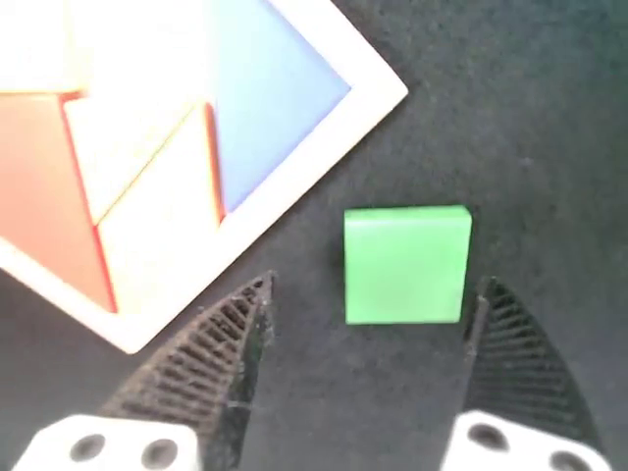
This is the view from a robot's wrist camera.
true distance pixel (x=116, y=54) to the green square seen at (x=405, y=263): 9.2 centimeters.
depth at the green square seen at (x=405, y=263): 12.5 centimeters.
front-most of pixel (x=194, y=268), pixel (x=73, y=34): Pixel (x=73, y=34).
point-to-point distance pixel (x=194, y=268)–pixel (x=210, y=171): 3.2 centimeters.
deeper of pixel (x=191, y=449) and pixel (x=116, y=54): Pixel (x=116, y=54).
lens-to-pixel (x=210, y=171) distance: 12.0 centimeters.
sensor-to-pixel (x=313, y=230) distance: 13.2 centimeters.
